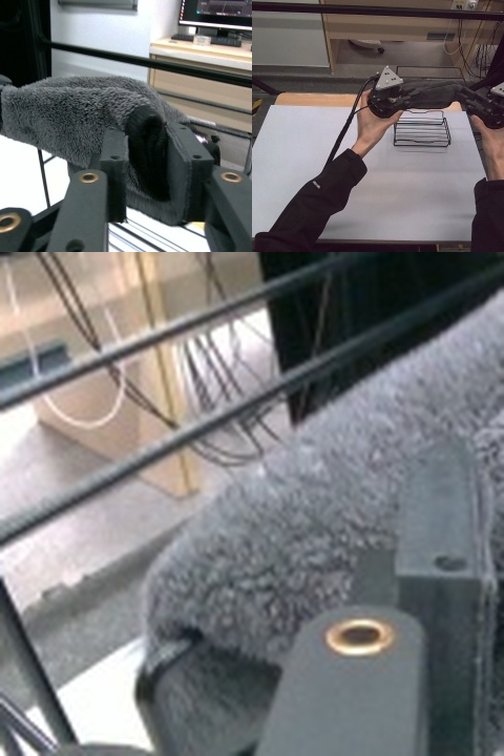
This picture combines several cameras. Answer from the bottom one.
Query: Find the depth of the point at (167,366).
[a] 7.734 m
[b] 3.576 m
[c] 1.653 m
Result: c
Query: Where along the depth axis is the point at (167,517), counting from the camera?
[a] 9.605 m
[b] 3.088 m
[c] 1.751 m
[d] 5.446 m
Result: c
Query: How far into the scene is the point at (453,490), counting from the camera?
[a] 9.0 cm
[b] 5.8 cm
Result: a
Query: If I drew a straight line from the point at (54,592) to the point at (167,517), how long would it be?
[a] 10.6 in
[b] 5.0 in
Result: a
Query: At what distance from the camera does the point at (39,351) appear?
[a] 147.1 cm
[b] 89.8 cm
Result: a
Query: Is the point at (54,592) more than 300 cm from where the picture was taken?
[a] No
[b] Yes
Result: a
